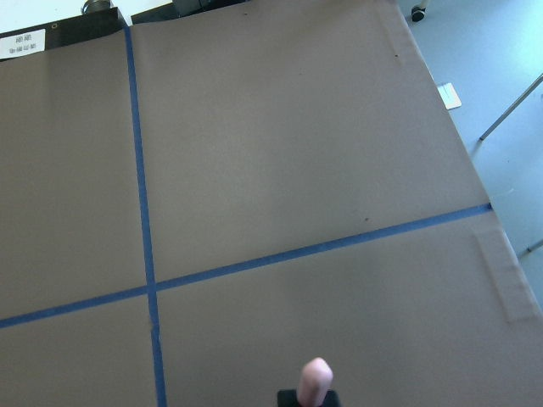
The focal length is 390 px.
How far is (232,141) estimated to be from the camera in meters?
0.52

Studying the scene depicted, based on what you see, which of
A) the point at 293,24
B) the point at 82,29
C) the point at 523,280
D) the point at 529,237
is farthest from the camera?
the point at 529,237

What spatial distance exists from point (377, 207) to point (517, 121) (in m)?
1.36

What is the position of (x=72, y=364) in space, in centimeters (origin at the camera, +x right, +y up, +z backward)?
(-21.8, -17.6, -42.6)

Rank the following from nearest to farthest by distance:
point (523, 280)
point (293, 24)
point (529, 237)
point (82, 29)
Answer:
point (523, 280) → point (293, 24) → point (82, 29) → point (529, 237)

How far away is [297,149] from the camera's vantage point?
503mm

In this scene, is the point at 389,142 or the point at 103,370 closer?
the point at 103,370

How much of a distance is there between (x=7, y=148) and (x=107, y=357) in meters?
0.33

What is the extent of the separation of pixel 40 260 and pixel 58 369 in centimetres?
13.1

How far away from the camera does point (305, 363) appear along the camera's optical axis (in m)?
0.41

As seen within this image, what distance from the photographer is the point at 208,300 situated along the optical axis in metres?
0.44

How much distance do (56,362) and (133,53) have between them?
0.43 m

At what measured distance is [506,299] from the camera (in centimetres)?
41.2

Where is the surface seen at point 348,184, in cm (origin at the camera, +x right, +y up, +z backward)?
(9.2, 2.2, -47.9)

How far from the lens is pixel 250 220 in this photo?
0.47 metres

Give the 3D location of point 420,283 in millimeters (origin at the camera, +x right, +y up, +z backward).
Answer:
(161, -89, -427)

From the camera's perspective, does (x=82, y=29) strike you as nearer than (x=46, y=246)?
No

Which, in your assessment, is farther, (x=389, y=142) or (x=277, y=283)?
(x=389, y=142)

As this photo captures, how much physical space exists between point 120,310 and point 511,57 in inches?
69.69

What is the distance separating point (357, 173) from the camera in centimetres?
48.3

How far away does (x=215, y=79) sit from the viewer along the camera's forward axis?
0.56 meters

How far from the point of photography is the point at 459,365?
39.3cm

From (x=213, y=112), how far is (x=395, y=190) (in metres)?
0.26
